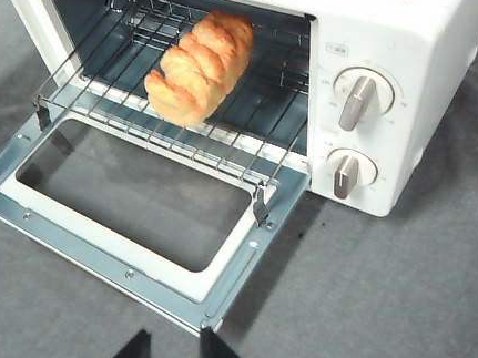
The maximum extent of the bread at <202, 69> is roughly 10.6 cm.
